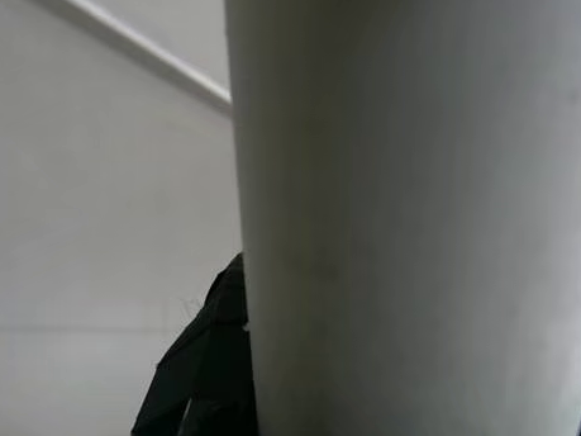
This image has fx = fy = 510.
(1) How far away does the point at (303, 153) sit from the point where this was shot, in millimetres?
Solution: 53 millimetres.
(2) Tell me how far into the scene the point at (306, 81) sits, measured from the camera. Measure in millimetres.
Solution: 50 millimetres.
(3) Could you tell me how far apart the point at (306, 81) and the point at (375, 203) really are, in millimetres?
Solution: 14 millimetres.
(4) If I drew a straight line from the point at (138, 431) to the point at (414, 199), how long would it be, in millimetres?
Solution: 46 millimetres.
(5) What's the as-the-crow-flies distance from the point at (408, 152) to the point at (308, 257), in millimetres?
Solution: 16 millimetres.
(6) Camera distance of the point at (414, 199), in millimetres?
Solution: 51 millimetres.
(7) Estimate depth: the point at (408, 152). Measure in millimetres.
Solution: 50 millimetres.
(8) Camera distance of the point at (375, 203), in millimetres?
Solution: 52 millimetres.
